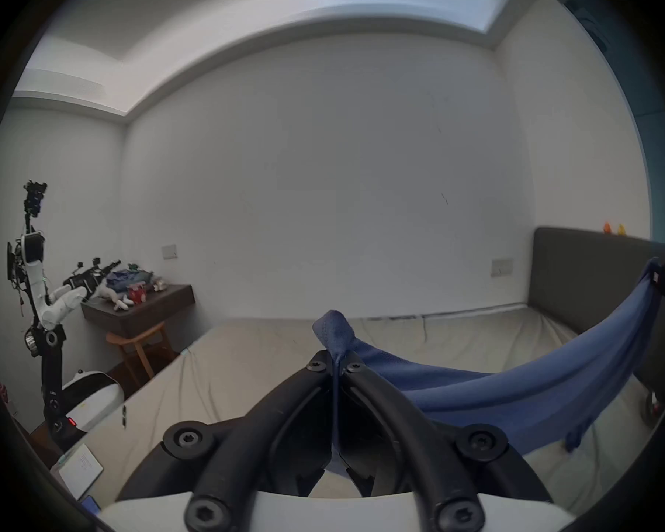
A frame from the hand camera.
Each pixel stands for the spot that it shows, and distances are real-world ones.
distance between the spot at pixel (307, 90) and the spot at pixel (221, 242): 40.9 inches
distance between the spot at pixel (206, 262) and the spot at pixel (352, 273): 36.6 inches
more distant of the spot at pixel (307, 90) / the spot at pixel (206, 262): the spot at pixel (206, 262)
